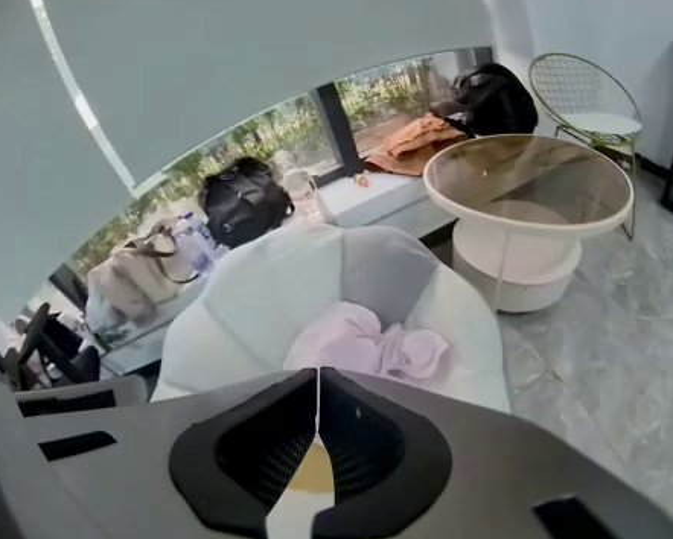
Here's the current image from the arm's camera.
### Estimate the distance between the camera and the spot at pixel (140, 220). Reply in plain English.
108.0 cm or so.

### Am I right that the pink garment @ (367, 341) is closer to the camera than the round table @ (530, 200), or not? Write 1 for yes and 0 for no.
1

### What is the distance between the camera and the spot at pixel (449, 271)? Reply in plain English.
52.1 cm, roughly.

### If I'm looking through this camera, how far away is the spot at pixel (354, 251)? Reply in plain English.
That's 62.0 cm.

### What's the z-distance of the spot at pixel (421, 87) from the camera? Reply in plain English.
It's roughly 100.5 cm from the lens.

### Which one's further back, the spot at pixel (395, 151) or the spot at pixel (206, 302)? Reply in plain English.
It would be the spot at pixel (395, 151).

